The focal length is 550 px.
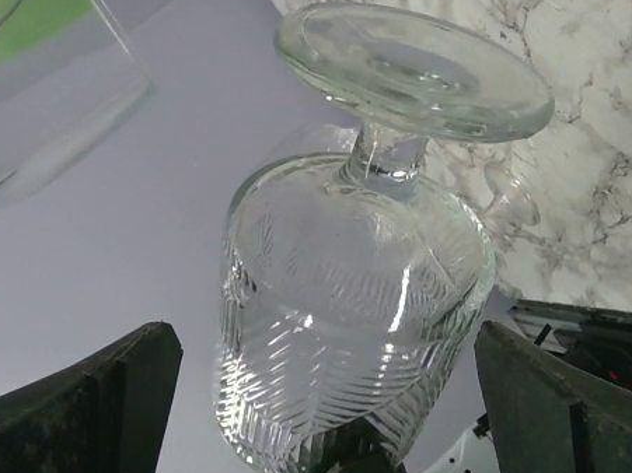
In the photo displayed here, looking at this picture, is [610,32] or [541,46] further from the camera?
[541,46]

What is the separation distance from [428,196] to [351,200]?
0.063 ft

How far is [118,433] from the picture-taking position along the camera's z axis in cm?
11.0

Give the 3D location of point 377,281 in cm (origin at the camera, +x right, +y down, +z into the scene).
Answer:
(1.3, 1.0, 11.7)

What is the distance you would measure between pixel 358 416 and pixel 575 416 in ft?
0.206

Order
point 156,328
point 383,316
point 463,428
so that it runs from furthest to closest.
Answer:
point 463,428 → point 156,328 → point 383,316

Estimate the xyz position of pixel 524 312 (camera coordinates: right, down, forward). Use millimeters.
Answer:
(293, 107, 752)

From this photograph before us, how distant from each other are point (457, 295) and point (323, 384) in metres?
0.037

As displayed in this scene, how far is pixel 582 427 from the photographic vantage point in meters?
0.078

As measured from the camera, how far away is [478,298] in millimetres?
128

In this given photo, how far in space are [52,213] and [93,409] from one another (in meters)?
0.924

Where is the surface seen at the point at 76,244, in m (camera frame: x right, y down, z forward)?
(-0.393, 0.013, 0.922)

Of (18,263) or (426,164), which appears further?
(18,263)

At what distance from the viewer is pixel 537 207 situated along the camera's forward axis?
1.464 ft

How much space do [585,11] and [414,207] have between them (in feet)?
0.576

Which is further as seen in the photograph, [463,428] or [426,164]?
[463,428]

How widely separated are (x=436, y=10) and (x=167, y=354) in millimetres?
318

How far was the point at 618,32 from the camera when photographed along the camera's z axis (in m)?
0.228

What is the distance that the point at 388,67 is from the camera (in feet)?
0.350

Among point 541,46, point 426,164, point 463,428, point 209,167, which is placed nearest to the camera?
point 541,46

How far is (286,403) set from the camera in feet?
0.437

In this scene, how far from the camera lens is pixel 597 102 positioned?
27.5cm

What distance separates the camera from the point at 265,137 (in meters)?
0.905
